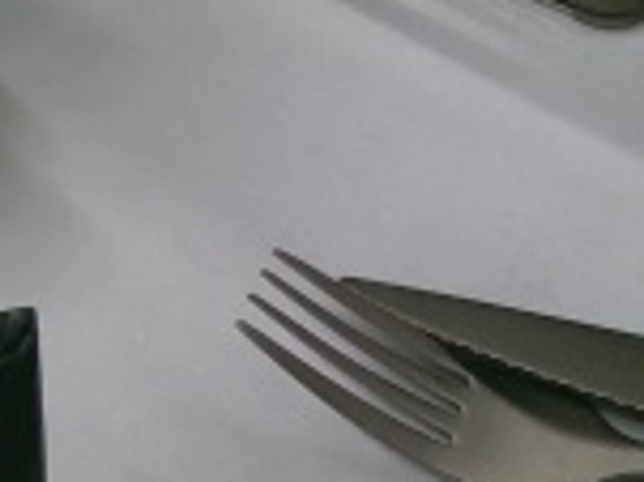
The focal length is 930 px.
What is the distance between the camera and the fork at (x=407, y=390)? Roughly is fine.
=> Somewhere near 6 inches.
What's the z-distance of the point at (x=458, y=74) from the camera? Roughly is fine.
=> That's 9 inches.
Next, the distance between the point at (x=211, y=245) and the fork at (x=407, y=390). Roughly is fine.
=> approx 2 inches
Depth to the point at (x=211, y=117), please. Roughly is fine.
=> Maybe 9 inches.
What's the depth to the point at (x=347, y=262)? Roughly is fine.
=> 7 inches or so.
Which is the more distant of the point at (x=428, y=211) and the point at (x=373, y=411)?
=> It's the point at (x=428, y=211).
